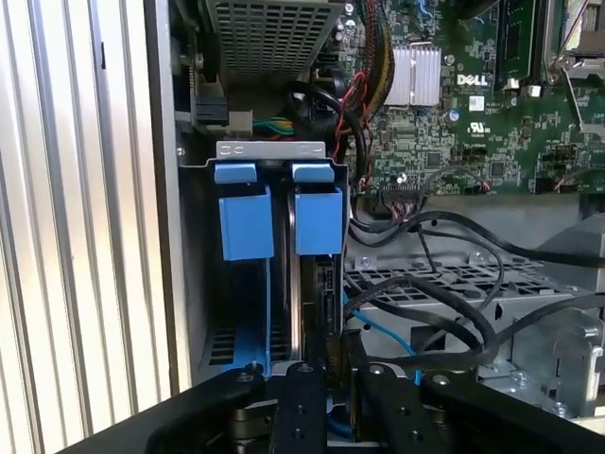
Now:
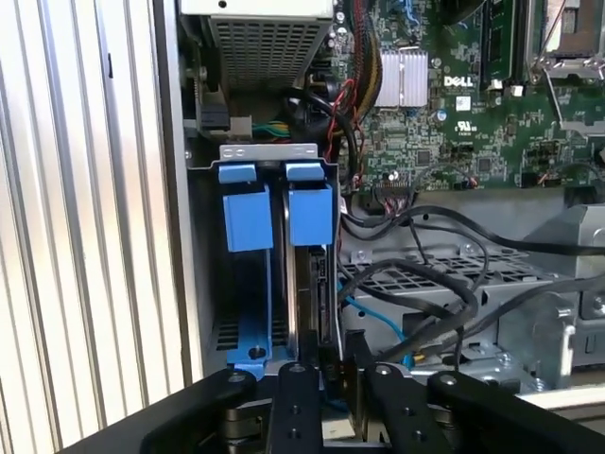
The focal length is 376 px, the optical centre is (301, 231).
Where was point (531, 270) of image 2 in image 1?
[547, 281]
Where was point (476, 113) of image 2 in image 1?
[490, 113]
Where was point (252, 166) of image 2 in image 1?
[253, 166]
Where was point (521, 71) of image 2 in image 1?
[538, 70]
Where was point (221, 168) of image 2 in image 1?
[218, 167]
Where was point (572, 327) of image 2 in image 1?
[600, 349]
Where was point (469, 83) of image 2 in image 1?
[483, 82]
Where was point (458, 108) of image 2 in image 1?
[472, 108]
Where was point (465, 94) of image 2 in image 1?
[479, 93]
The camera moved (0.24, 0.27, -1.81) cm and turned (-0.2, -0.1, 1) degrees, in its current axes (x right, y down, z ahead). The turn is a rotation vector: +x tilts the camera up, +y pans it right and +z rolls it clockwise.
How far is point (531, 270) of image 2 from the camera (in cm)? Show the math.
Same point in image 1: (547, 281)
Lens distortion: small
Corrected for the turn = (547, 281) rotated by (0.2, 0.1, -1) degrees = (549, 275)
Parallax in x = 549 - 531 = 18 px
Pixels from centre = 549 - 301 = 248 px
Depth = (focal length × move right - pixels from centre × move ahead) / parallax = (376 × 0.24 - 248 × (-1.81)) / 18 = (90.24 - (-448.88)) / 18 = 539.12 / 18 = 30.0 cm
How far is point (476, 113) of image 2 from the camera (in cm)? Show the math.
Same point in image 1: (490, 113)
Lens distortion: small
Corrected for the turn = (490, 113) rotated by (0.2, 0.1, -1) degrees = (489, 108)
Parallax in x = 489 - 476 = 13 px
Pixels from centre = 489 - 301 = 188 px
Depth = (focal length × move right - pixels from centre × move ahead) / parallax = (376 × 0.24 - 188 × (-1.81)) / 13 = (90.24 - (-340.28)) / 13 = 430.52 / 13 = 33.1 cm
